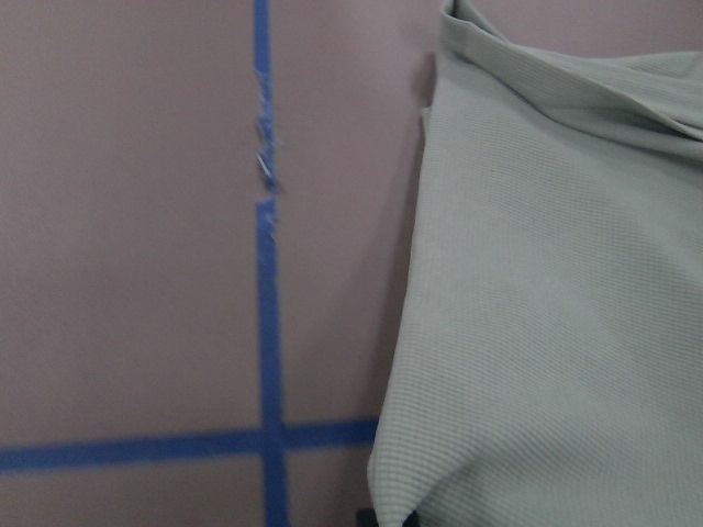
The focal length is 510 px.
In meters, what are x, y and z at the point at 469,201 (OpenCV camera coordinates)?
(0.058, -0.032, 0.252)

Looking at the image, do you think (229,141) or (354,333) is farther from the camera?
(229,141)

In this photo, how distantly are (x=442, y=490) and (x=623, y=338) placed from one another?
11.3 centimetres

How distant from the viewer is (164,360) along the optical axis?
22.4cm

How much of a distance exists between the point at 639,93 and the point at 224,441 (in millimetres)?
290

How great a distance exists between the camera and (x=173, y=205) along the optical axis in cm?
25.9

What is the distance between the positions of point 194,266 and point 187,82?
120 mm

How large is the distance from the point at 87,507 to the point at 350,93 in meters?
0.24

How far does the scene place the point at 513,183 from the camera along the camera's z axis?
261 mm

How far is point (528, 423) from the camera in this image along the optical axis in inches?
7.19

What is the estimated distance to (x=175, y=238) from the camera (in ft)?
0.82

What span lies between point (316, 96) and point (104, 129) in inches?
4.65

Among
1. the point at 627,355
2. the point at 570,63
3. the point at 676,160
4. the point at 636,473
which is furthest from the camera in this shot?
the point at 570,63

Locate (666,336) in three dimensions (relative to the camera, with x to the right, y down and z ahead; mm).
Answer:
(138, 31, 225)

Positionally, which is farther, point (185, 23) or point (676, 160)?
point (185, 23)

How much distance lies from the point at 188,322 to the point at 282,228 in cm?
6.3

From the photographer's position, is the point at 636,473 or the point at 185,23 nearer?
the point at 636,473

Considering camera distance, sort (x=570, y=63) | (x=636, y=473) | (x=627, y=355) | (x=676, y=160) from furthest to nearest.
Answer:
(x=570, y=63), (x=676, y=160), (x=627, y=355), (x=636, y=473)

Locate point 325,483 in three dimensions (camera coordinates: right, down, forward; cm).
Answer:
(-1.0, 8.6, 20.1)

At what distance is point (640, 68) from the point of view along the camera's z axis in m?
0.30

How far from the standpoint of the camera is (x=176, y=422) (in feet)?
0.70

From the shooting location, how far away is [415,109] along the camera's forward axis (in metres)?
0.29

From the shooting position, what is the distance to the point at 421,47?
0.31m
